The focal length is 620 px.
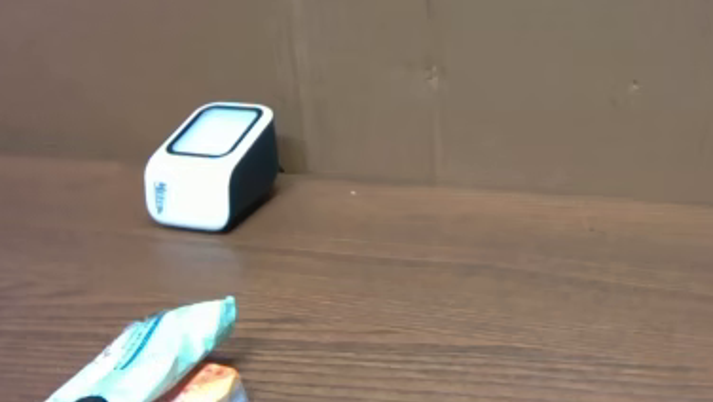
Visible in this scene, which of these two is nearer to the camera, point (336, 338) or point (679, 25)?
point (336, 338)

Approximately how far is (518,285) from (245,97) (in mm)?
387

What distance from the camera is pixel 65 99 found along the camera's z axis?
2.656ft

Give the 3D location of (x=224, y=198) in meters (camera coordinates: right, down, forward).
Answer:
(-0.114, -0.002, 0.568)

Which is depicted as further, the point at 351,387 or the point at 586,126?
the point at 586,126

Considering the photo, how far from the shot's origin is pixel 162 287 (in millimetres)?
508

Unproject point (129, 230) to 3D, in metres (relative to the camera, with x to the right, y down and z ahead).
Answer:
(-0.208, 0.028, 0.609)

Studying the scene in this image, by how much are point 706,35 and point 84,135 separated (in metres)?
0.72

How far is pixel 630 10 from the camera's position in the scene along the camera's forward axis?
0.51 meters

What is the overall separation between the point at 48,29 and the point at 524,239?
60.7 cm

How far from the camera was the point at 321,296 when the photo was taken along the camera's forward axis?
1.555 feet

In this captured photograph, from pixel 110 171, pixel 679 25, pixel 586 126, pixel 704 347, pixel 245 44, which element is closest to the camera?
pixel 704 347

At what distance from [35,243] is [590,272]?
1.611 ft

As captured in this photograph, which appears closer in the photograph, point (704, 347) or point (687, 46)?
point (704, 347)

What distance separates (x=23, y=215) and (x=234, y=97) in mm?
238

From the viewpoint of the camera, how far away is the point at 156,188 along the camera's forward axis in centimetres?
59.1

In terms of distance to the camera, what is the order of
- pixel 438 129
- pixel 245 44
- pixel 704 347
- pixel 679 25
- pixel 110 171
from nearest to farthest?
pixel 704 347 → pixel 679 25 → pixel 438 129 → pixel 245 44 → pixel 110 171

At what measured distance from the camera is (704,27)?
1.630 ft

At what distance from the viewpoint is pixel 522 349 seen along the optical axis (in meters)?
0.39

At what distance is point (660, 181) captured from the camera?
566 mm

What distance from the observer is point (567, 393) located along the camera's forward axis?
1.152ft

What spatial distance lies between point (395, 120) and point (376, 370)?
319 millimetres

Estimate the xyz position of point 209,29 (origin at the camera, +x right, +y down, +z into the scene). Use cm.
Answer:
(-15.3, -18.3, 68.5)
